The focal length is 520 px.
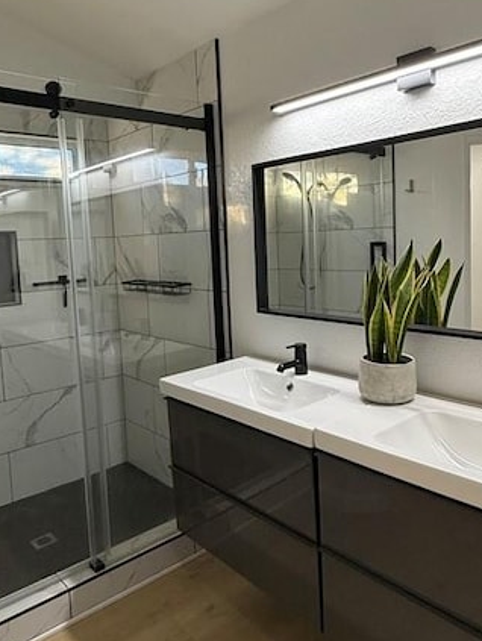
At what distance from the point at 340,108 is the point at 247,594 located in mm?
1962

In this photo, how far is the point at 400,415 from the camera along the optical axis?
1.56m

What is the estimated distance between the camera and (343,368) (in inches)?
80.7

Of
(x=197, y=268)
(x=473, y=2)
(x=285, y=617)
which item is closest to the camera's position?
(x=473, y=2)

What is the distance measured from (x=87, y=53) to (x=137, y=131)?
63cm

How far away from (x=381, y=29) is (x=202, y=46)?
1032 mm

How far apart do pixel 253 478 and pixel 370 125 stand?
1282 mm

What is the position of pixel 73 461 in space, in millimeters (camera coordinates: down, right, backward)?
(762, -921, -2959)

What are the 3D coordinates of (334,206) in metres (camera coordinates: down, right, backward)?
(-0.45, 0.36, -1.98)

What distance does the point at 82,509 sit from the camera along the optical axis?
2709 millimetres

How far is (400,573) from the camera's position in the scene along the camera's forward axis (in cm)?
135

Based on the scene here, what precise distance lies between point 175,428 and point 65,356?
1028mm

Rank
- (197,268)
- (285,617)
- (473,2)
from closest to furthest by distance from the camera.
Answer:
(473,2) → (285,617) → (197,268)

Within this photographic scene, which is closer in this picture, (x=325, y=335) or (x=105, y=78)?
(x=325, y=335)

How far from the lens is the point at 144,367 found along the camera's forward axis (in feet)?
9.37

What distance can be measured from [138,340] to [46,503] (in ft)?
3.18

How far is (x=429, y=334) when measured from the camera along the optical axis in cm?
171

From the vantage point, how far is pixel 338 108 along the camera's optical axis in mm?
1893

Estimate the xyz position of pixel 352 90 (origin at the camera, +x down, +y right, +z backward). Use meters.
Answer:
(-0.82, 0.40, -1.79)

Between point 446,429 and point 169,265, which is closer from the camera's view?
point 446,429

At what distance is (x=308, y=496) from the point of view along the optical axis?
155 cm

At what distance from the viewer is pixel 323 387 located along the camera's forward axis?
76.5 inches

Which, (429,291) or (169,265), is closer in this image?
(429,291)
